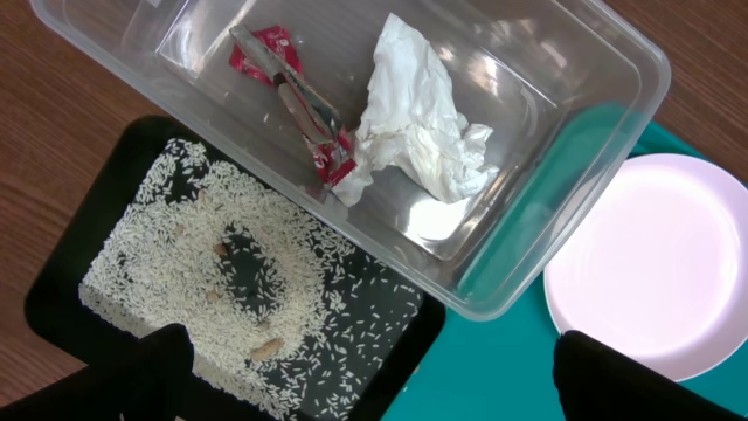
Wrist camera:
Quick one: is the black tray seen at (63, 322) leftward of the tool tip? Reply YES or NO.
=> YES.
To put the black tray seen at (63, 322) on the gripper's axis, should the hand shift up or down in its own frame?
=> Down.
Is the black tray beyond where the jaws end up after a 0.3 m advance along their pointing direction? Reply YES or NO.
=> NO.
